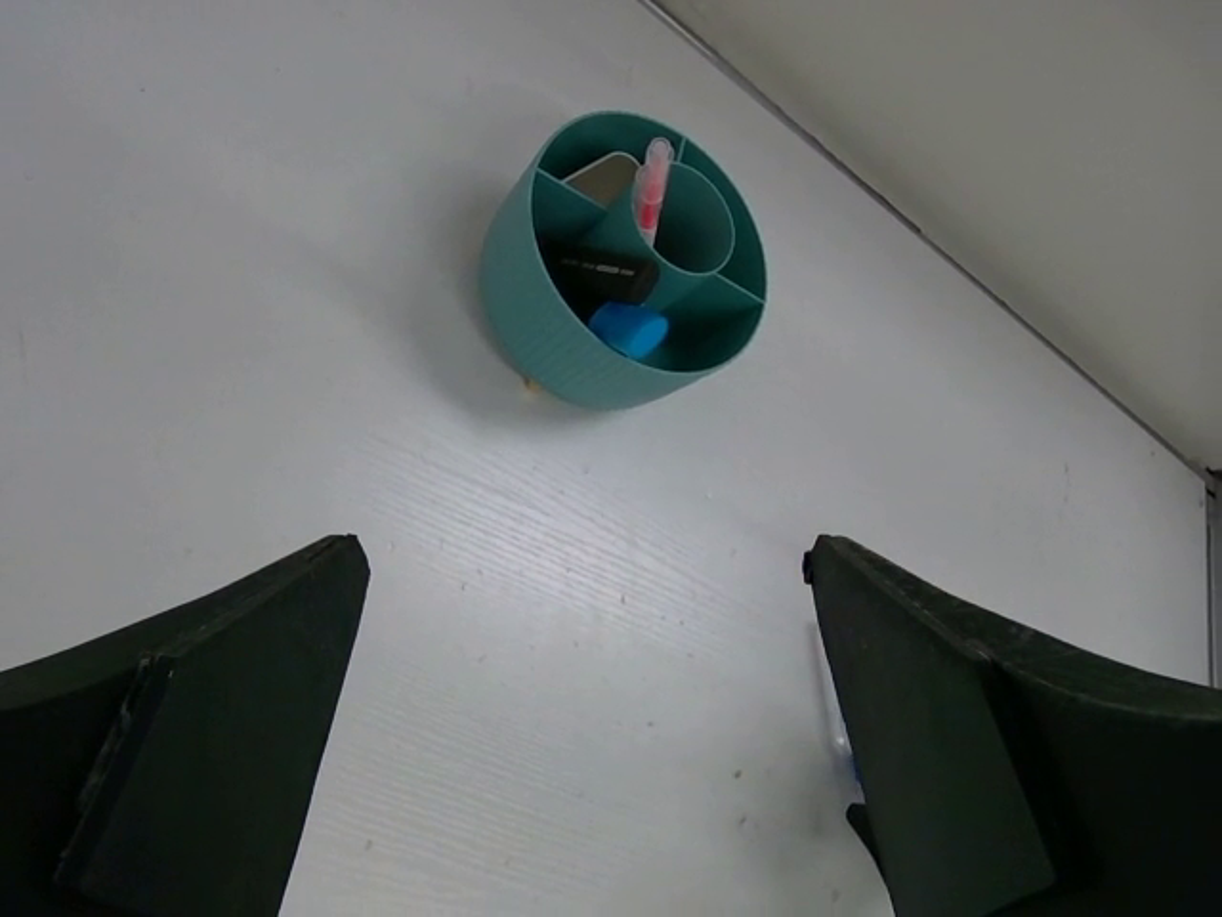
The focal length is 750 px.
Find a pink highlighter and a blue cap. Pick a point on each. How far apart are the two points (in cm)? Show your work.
Pink highlighter: pixel (652, 176), depth: about 34.6 cm
Blue cap: pixel (631, 329), depth: about 34.9 cm
Gap in the image plane: about 7.1 cm
Depth gap = 34.9 - 34.6 = 0.3 cm
Distance = sqrt(gap in the image plane^2 + depth gap^2) = sqrt(7.1^2 + 0.3^2) = 7.1 cm
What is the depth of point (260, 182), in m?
0.39
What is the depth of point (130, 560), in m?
0.33
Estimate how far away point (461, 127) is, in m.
0.46
